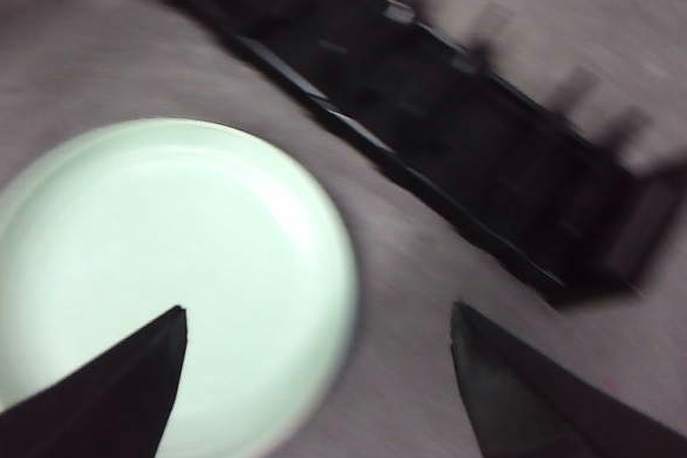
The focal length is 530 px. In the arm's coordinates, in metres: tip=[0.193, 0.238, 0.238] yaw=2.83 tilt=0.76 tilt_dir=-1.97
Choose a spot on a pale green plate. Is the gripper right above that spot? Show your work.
Pale green plate: at (145, 216)
Going straight down, the gripper lands at: (287, 375)
Error right in the image ≈ -0.091 m
Error up in the image ≈ 0.091 m
Image right, in the arm's axes = (cos(yaw), sin(yaw)) = (cos(2.83), sin(2.83)) = (-0.952, 0.307)
Image up, in the arm's axes = (-sin(yaw), cos(yaw)) = (-0.307, -0.952)
Move = error right × image right + error up × image up = -0.091 × (-0.952, 0.307) + 0.091 × (-0.307, -0.952) = (0.059, -0.115) m
Goal = tip + move = (0.193, 0.238) + (0.059, -0.115) = (0.252, 0.123) m
Distance to move = √(0.059² + (-0.115)²) = 0.129 m
Lined up (within 0.02 m)? 0.129 ≥ 0.02, so no
